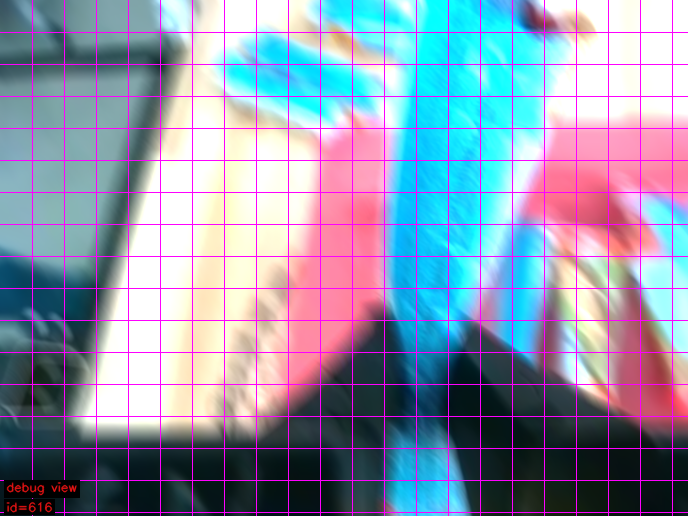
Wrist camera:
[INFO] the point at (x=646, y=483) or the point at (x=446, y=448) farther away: The point at (x=446, y=448).
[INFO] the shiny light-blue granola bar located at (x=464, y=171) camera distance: 80 mm.
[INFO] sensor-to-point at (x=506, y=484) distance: 64 mm.
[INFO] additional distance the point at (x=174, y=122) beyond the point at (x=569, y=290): 154 mm.
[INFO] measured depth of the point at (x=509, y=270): 264 mm.
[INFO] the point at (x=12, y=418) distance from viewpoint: 301 mm.
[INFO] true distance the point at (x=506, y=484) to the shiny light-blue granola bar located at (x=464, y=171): 50 mm.
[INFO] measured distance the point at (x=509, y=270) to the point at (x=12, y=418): 314 mm.
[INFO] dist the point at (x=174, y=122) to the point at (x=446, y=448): 386 mm.
